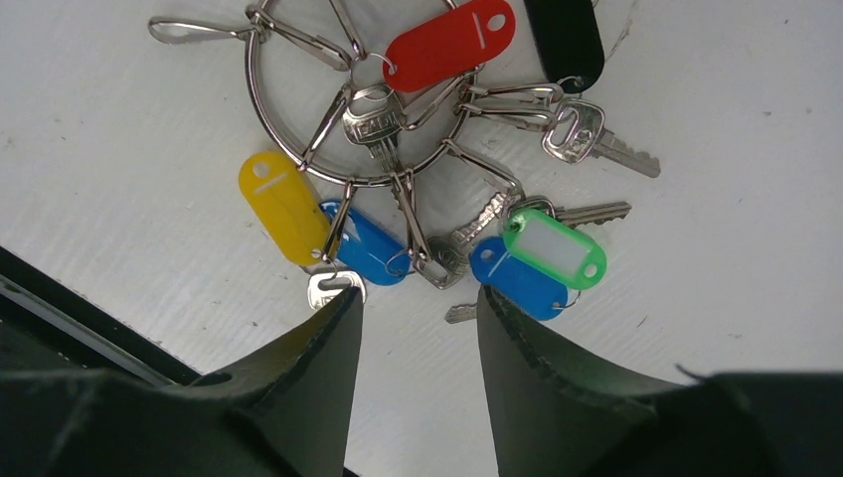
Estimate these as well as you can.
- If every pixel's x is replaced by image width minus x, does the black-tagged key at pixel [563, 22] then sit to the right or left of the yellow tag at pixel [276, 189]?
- left
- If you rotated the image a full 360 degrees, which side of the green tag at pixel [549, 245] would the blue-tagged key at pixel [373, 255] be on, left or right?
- left
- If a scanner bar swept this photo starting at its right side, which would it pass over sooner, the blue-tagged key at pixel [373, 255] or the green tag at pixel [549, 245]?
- the green tag
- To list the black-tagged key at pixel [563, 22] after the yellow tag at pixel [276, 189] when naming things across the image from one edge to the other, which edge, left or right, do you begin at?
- left
